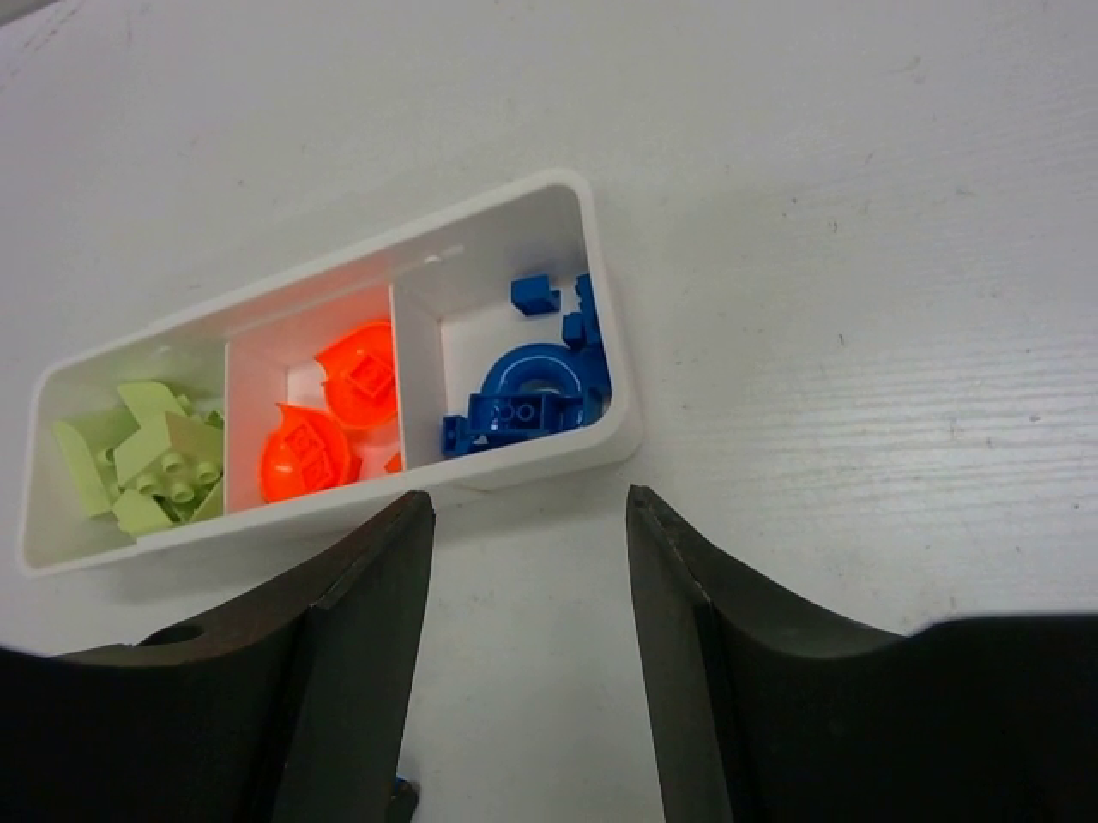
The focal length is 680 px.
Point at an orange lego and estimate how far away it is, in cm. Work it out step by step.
Location: (361, 386)
Endpoints: (353, 331), (360, 429)
Apparent size = √((360 - 353)² + (429 - 331)²) = 98 px
True size ≈ 4.4 cm
Depth = focal length · true size / apparent size = 680 · 4.4 / 98 = 30.5 cm
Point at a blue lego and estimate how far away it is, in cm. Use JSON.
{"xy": [536, 299], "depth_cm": 26.9}
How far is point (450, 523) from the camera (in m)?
0.28
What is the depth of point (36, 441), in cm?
30.3
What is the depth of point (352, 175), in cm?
35.2
